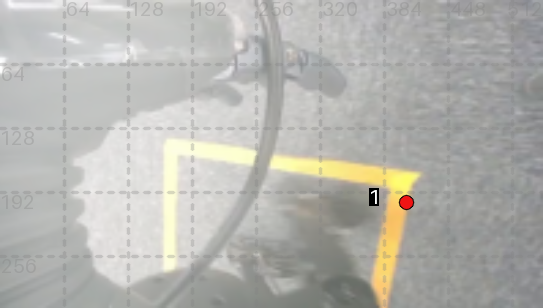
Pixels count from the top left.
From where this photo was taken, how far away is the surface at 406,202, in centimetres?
Somewhere near 38.1 cm.
